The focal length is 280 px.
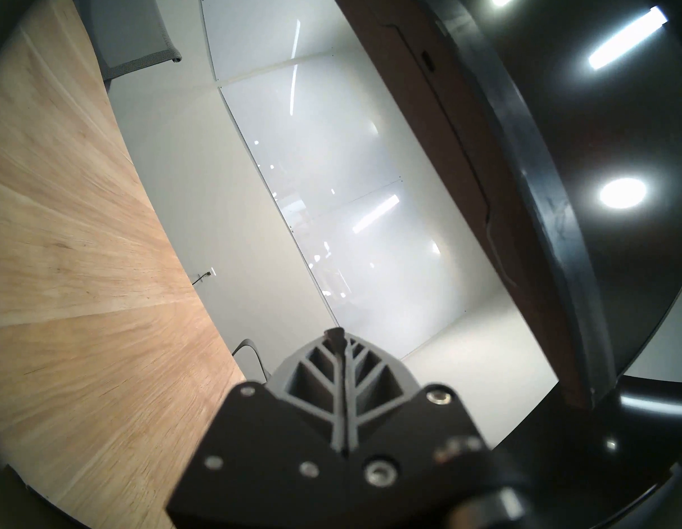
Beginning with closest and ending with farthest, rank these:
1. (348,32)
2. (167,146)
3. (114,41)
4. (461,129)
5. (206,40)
(461,129) < (114,41) < (206,40) < (167,146) < (348,32)

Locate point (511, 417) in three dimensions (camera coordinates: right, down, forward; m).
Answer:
(0.863, 0.775, 1.244)

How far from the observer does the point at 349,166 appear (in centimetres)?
251.3

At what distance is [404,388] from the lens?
80mm

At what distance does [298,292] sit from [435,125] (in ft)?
7.522

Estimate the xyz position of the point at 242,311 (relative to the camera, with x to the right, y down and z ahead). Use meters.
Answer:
(-0.802, 0.378, 2.199)

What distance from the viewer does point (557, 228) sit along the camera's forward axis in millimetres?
60

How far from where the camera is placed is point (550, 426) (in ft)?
2.988

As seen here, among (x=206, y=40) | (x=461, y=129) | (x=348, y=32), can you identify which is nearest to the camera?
(x=461, y=129)

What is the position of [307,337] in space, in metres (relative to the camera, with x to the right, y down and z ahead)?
(-0.283, 0.619, 2.309)

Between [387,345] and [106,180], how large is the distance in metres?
2.417

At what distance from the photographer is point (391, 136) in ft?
8.674

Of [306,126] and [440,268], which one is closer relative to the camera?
[306,126]

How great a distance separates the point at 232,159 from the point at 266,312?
134.6 centimetres

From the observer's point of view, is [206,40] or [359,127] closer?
[206,40]

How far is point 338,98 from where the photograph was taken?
2.544 meters

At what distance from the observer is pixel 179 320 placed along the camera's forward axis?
14.10 inches

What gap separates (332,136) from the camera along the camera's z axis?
249.7 cm

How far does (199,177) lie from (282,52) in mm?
1371

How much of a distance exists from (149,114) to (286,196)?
56.44 inches

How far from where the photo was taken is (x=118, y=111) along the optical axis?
203.2cm

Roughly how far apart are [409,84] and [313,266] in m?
2.299
